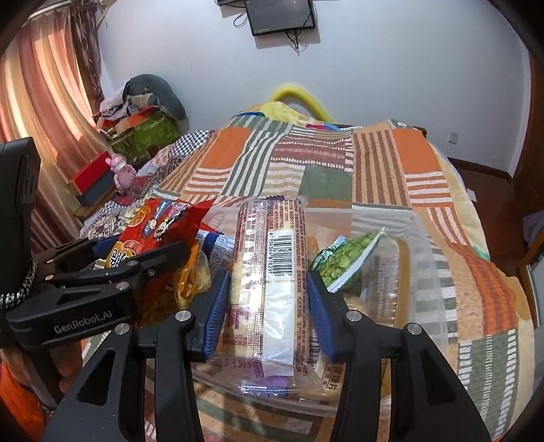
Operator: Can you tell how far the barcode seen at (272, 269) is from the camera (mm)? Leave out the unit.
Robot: 111
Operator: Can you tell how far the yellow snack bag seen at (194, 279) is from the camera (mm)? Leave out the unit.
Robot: 134
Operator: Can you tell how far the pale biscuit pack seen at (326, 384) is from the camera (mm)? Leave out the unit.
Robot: 102
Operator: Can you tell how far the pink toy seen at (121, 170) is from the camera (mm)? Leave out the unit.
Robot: 837
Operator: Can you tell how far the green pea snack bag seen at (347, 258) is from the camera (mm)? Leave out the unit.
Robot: 122
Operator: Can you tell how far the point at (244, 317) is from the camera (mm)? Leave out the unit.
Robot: 100
